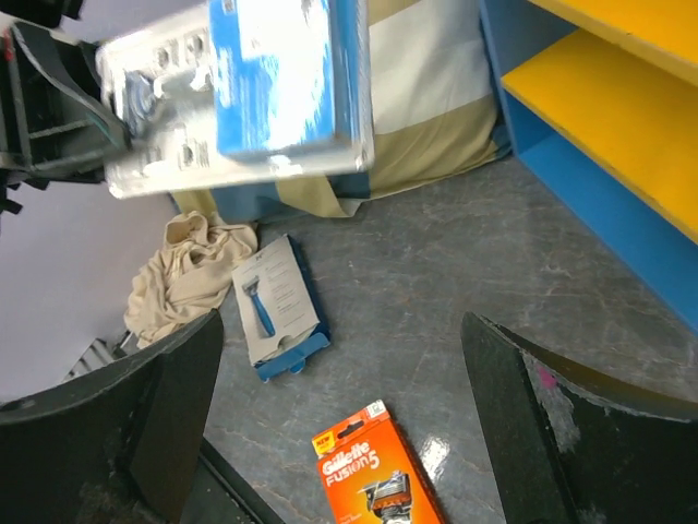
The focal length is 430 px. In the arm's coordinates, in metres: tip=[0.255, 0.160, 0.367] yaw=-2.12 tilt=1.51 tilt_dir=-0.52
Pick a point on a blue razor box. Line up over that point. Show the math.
Blue razor box: pixel (287, 55)
Where the gripper would land: (508, 481)
Offset right in the image ≈ -0.009 m
Offset up in the image ≈ 0.121 m
Image right, in the arm's axes = (cos(yaw), sin(yaw)) = (cos(-2.12), sin(-2.12)) = (-0.522, -0.853)
Image up, in the arm's axes = (-sin(yaw), cos(yaw)) = (0.853, -0.522)
Move = offset right · image right + offset up · image up = -0.009 · (-0.522, -0.853) + 0.121 · (0.853, -0.522) = (0.108, -0.055) m
Goal = tip + move = (0.255, 0.160) + (0.108, -0.055) = (0.363, 0.105) m
Distance to move = √(0.108² + (-0.055)²) = 0.121 m
Lined up before moving (within 0.02 m)? 0.121 ≥ 0.02, so no
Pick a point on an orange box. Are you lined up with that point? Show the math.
Orange box: pixel (374, 485)
Where the gripper would land: (508, 481)
Offset right in the image ≈ -0.130 m
Offset up in the image ≈ 0.004 m
Image right, in the arm's axes = (cos(yaw), sin(yaw)) = (cos(-2.12), sin(-2.12)) = (-0.522, -0.853)
Image up, in the arm's axes = (-sin(yaw), cos(yaw)) = (0.853, -0.522)
Move = offset right · image right + offset up · image up = -0.130 · (-0.522, -0.853) + 0.004 · (0.853, -0.522) = (0.071, 0.109) m
Goal = tip + move = (0.255, 0.160) + (0.071, 0.109) = (0.326, 0.269) m
Distance to move = √(0.071² + 0.109²) = 0.130 m
Lined up (within 0.02 m)? 0.130 ≥ 0.02, so no
